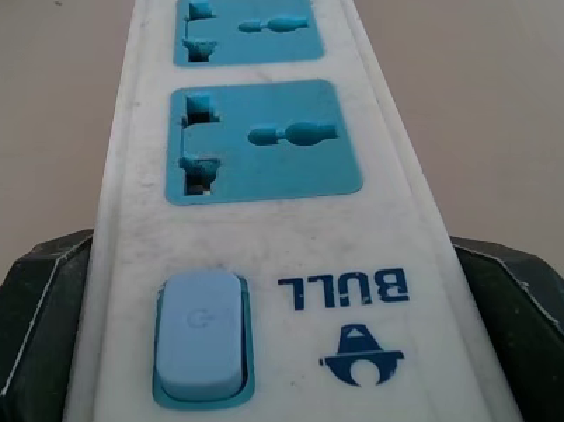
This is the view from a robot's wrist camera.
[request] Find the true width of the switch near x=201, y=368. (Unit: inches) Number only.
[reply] 0.4
